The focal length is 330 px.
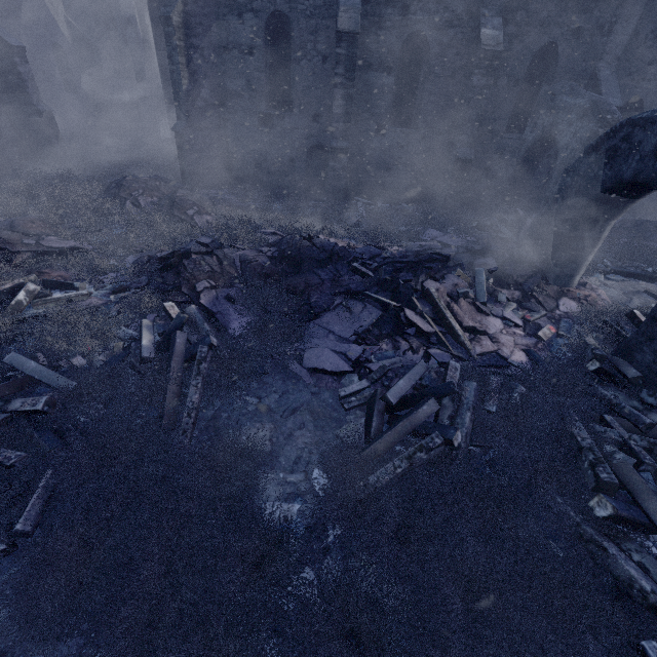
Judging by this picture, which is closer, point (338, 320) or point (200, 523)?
point (200, 523)

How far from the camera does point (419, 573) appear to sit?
10.6 feet

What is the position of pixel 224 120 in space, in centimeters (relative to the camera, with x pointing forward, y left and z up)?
(1161, 368, 735)

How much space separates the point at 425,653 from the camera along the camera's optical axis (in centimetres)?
292

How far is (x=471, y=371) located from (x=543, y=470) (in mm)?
1703

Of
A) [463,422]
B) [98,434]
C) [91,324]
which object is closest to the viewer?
[98,434]

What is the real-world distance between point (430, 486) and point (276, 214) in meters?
8.90

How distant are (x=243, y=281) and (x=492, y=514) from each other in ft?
19.9

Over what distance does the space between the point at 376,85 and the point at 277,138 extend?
378 centimetres

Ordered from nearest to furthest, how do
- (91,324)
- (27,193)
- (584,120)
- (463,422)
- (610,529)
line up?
(610,529), (463,422), (91,324), (584,120), (27,193)

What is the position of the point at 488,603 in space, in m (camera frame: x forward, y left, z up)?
(3.17, -1.54, -2.65)

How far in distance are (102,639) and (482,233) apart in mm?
11981

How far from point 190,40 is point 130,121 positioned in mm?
11927

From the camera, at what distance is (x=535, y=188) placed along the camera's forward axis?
13.2 meters

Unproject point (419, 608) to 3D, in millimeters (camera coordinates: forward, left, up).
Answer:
(3145, -870, -2678)

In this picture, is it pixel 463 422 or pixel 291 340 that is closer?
pixel 463 422

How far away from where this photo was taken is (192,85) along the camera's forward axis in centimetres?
1034

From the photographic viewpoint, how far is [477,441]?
4668 millimetres

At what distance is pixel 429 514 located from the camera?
3619 millimetres

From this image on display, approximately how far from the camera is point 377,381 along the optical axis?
5504 mm

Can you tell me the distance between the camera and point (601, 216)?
732 cm

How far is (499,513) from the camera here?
3840mm

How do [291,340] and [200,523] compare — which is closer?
[200,523]
